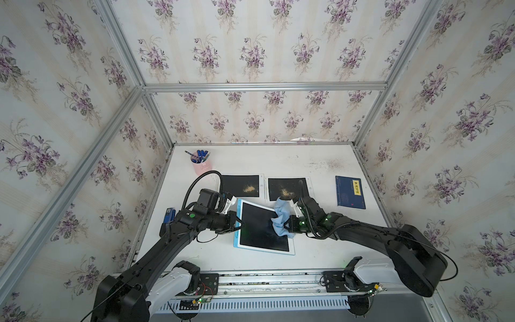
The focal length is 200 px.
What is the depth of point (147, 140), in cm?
104.1
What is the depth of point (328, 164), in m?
1.137
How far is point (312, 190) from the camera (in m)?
1.020
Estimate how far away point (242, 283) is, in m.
0.764
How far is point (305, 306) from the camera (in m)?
0.711
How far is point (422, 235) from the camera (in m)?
0.462
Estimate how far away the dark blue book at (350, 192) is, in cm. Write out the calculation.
Edge pixels: (336, 192), (363, 192)
Real size ~ 13.8 cm
Apparent size = 363 - 336 = 27 px
Distance = focal length * real size / apparent size = 200 * 13.8 / 27 = 102.2 cm
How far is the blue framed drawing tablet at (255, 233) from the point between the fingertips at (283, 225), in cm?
21.4
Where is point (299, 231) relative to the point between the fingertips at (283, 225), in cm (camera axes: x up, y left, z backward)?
0.4, -5.0, 8.9
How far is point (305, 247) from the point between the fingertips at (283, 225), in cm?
12.7
